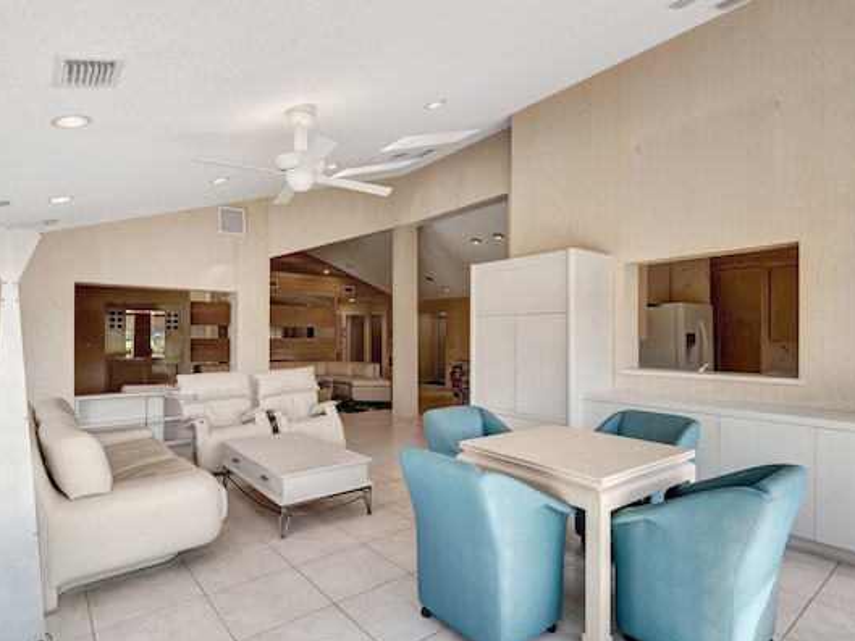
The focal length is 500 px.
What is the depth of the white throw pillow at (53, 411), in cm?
380.3
